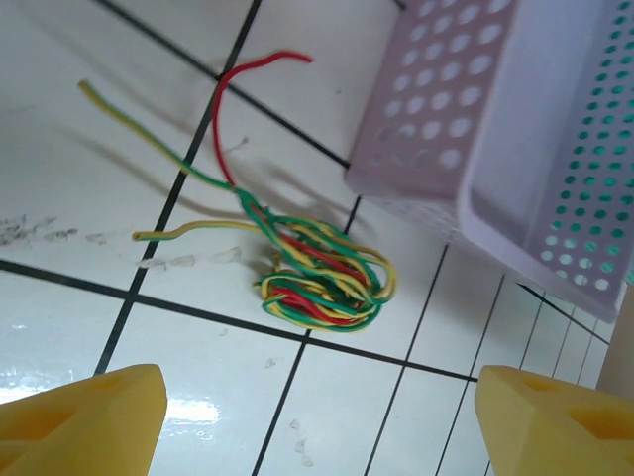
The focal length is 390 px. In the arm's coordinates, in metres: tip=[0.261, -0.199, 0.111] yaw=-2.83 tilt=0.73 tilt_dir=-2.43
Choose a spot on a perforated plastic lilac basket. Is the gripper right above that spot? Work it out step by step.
Perforated plastic lilac basket: at (493, 141)
Spot straight below the gripper: (171, 283)
Error right in the picture: about 0.254 m
Error up in the picture: about 0.067 m
Picture right, in the arm's axes = (cos(yaw), sin(yaw)) = (cos(-2.83), sin(-2.83)) = (-0.952, -0.307)
Picture up, in the arm's axes = (-sin(yaw), cos(yaw)) = (0.307, -0.952)
Move = error right * picture right + error up * picture up = 0.254 * (-0.952, -0.307) + 0.067 * (0.307, -0.952) = (-0.221, -0.142) m
New position = tip + move = (0.261, -0.199) + (-0.221, -0.142) = (0.040, -0.341) m
Length of the move = sqrt((-0.221)^2 + (-0.142)^2) = 0.263 m
Lined up (within 0.02 m)? 0.263 >= 0.02, so no
